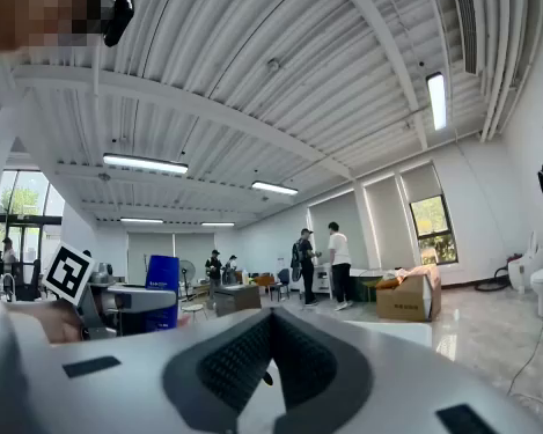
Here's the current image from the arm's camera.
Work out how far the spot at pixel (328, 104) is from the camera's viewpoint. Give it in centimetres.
About 202.0 centimetres from the camera.
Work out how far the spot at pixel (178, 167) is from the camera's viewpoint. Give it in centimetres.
About 241.6 centimetres from the camera.
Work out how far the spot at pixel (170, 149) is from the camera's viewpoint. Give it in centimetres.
About 248.1 centimetres from the camera.
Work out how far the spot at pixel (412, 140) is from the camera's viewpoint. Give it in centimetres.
About 277.5 centimetres from the camera.
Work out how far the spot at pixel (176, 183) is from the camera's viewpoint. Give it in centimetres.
About 327.1 centimetres from the camera.
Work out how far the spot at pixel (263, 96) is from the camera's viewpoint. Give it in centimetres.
About 183.3 centimetres from the camera.
